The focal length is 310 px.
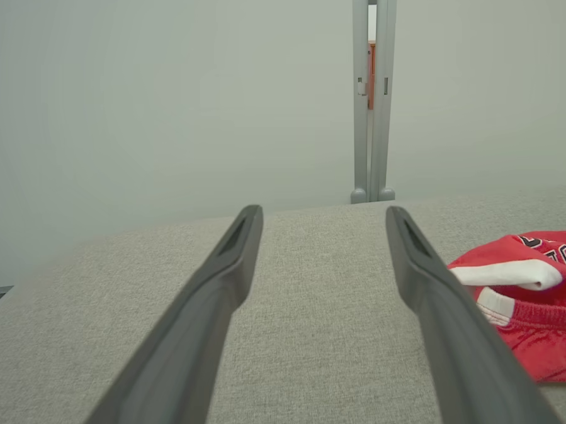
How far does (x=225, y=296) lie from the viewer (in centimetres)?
7.7

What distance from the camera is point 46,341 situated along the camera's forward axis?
0.934 ft

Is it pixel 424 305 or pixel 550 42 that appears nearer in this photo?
pixel 424 305

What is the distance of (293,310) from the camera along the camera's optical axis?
10.53 inches

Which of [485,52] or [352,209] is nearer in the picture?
[352,209]

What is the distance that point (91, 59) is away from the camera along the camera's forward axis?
1.996ft

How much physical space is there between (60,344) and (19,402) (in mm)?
50

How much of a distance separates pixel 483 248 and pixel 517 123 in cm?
62.4

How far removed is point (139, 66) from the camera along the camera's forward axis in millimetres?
617

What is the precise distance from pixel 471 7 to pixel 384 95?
0.234m

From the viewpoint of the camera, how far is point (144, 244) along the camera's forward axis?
408 mm

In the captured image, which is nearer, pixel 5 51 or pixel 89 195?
pixel 5 51

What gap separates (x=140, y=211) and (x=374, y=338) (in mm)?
686

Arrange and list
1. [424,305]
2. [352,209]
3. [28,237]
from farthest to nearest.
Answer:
1. [28,237]
2. [352,209]
3. [424,305]

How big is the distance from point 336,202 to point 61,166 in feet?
2.072

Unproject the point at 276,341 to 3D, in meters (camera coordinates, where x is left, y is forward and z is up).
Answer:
(0.005, 0.244, -0.101)

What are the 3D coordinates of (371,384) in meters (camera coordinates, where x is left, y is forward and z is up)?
(-0.060, 0.205, -0.116)

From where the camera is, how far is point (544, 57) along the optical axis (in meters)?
0.588

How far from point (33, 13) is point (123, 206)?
1.338 ft

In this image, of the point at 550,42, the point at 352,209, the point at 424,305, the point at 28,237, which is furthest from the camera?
the point at 28,237

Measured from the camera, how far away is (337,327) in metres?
0.246

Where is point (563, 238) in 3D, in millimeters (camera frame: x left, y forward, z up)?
(-245, 242, -24)

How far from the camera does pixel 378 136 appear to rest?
26.87 inches
